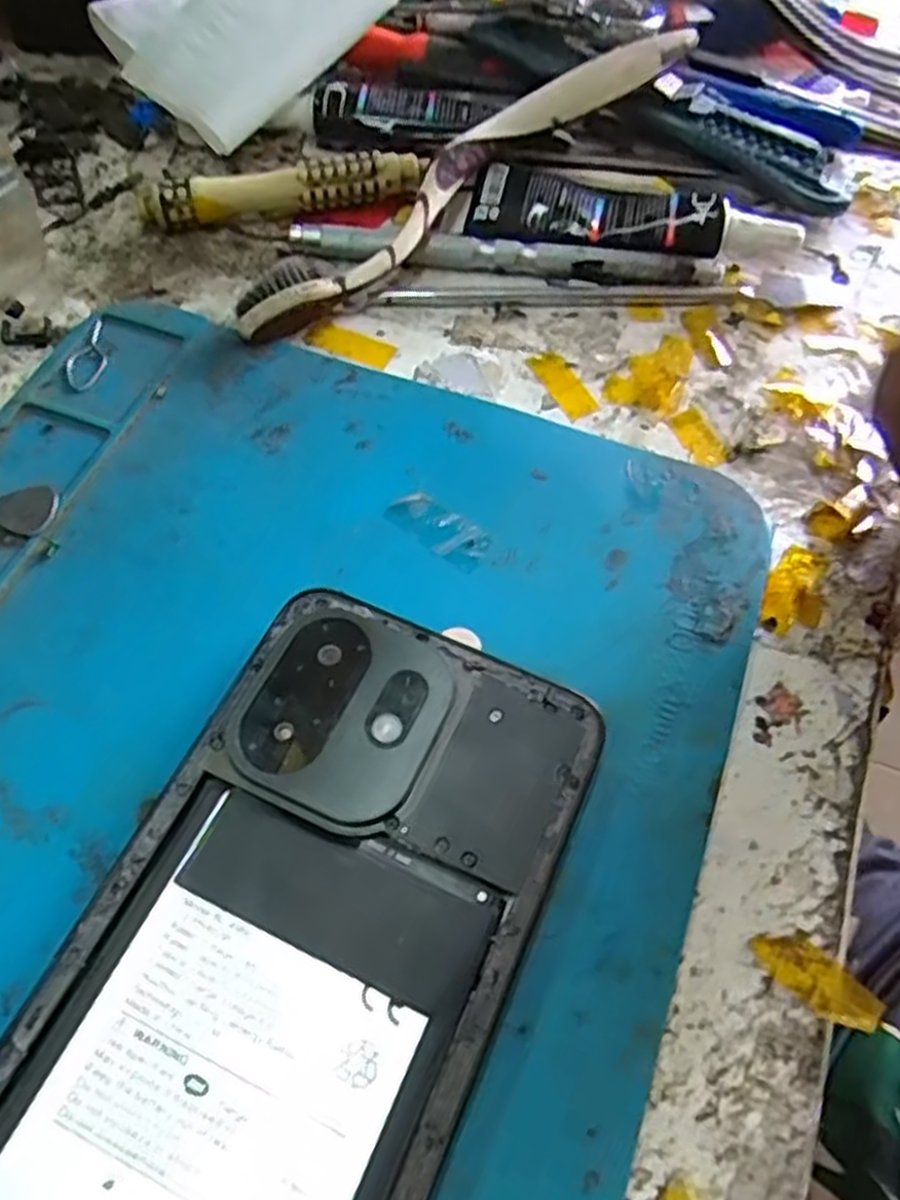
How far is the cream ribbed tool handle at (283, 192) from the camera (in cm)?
25.5
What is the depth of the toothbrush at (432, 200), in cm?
24.8
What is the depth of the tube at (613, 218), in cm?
25.1
